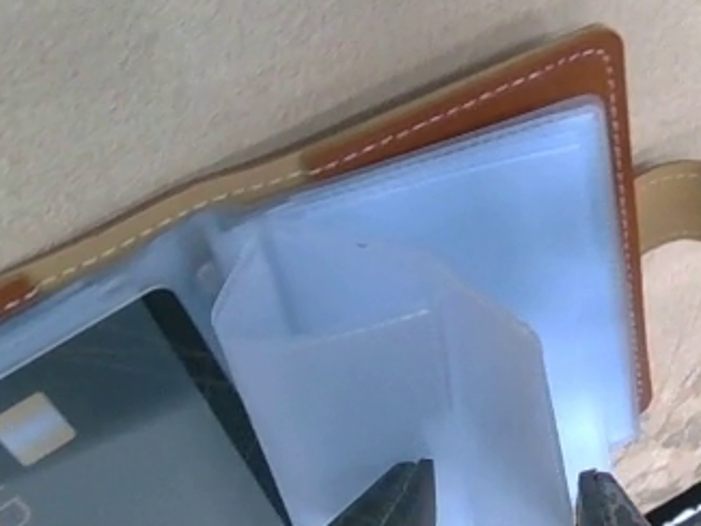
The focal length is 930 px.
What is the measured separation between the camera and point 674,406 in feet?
0.82

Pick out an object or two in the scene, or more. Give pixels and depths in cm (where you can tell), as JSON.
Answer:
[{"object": "dark VIP card", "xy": [48, 486], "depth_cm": 15.3}, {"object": "clear sleeve page", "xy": [359, 369]}]

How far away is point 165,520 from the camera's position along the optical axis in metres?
0.17

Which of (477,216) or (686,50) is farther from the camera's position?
(686,50)

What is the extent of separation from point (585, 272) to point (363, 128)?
4.7 centimetres

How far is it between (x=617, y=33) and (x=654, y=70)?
0.56 inches

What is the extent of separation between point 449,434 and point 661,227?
75 mm

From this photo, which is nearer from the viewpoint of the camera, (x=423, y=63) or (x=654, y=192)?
(x=423, y=63)

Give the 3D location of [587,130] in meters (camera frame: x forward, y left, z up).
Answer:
(0.153, -0.040, 0.022)

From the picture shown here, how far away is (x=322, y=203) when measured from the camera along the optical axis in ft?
0.49

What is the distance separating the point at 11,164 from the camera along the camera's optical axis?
0.456ft

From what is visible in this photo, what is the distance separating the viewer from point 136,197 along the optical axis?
14.9 centimetres

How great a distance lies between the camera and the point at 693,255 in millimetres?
220

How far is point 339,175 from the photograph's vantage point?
0.15 m

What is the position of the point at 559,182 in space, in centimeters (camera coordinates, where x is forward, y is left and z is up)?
(15.6, -3.6, 1.4)

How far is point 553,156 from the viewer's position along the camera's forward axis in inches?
6.07

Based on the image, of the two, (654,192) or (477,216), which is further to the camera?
(654,192)

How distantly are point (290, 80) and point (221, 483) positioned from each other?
0.07 m
